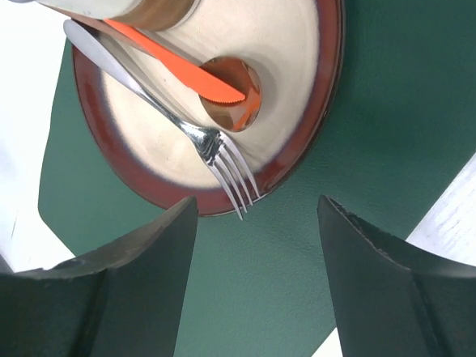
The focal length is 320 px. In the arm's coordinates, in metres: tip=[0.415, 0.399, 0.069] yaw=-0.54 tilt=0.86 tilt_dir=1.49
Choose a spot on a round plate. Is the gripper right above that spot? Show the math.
Round plate: at (247, 21)
Going straight down, the gripper lands at: (292, 187)
Gap right in the picture: about -0.023 m
Gap up in the picture: about 0.095 m
Picture right, in the arm's axes = (cos(yaw), sin(yaw)) = (cos(-0.54), sin(-0.54)) = (0.858, -0.514)
Picture up, in the arm's axes = (-sin(yaw), cos(yaw)) = (0.514, 0.858)
Move = gap right * picture right + gap up * picture up = -0.023 * (0.858, -0.514) + 0.095 * (0.514, 0.858) = (0.029, 0.093) m
New position = tip + move = (0.415, 0.399) + (0.029, 0.093) = (0.444, 0.492) m
Length of the move = sqrt(0.029^2 + 0.093^2) = 0.097 m
Lined up (within 0.02 m)? 0.097 >= 0.02, so no
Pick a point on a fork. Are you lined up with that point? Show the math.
Fork: at (216, 150)
Going straight down, the gripper lands at: (292, 187)
Gap right in the picture: about -0.045 m
Gap up in the picture: about 0.022 m
Picture right, in the arm's axes = (cos(yaw), sin(yaw)) = (cos(-0.54), sin(-0.54)) = (0.858, -0.514)
Picture up, in the arm's axes = (-sin(yaw), cos(yaw)) = (0.514, 0.858)
Move = gap right * picture right + gap up * picture up = -0.045 * (0.858, -0.514) + 0.022 * (0.514, 0.858) = (-0.027, 0.042) m
New position = tip + move = (0.415, 0.399) + (-0.027, 0.042) = (0.388, 0.441) m
Length of the move = sqrt((-0.027)^2 + 0.042^2) = 0.050 m
Lined up (within 0.02 m)? 0.050 >= 0.02, so no
